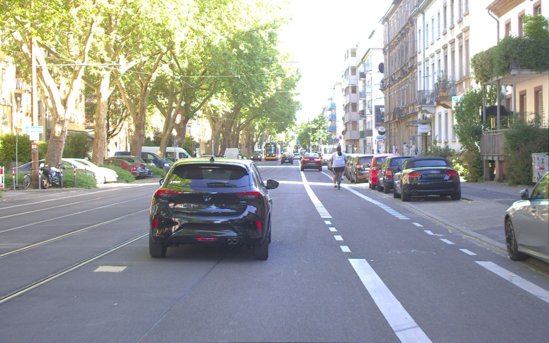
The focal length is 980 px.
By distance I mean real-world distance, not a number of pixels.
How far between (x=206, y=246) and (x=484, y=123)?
110 ft

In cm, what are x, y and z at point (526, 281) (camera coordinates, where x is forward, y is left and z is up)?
(1215, -315, -140)

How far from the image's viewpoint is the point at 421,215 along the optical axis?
25.6 metres

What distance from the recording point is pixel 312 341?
7845 millimetres

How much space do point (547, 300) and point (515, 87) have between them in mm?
34139

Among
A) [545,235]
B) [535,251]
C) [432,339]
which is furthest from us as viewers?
[535,251]

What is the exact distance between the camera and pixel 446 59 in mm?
66648

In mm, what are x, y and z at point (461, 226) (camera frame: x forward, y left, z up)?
(21285, -4092, -1271)

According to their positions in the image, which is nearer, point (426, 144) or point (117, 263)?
point (117, 263)

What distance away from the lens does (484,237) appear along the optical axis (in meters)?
18.7

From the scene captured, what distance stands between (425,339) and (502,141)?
33.5 metres

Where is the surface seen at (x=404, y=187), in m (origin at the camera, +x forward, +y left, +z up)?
(33.53, -4.52, -0.65)

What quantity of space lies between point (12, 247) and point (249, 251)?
4159 millimetres

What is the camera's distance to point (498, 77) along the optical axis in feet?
135

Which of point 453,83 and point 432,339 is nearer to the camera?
point 432,339

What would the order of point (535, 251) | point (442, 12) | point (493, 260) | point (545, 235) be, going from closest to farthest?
point (545, 235)
point (535, 251)
point (493, 260)
point (442, 12)

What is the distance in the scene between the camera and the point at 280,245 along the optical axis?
16246 millimetres

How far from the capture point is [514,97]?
44764 mm

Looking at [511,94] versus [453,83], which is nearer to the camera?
[511,94]

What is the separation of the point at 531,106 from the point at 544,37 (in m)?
5.46

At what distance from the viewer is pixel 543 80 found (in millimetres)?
39499

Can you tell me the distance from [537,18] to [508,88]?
26.8 ft

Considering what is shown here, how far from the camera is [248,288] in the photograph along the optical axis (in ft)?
35.9
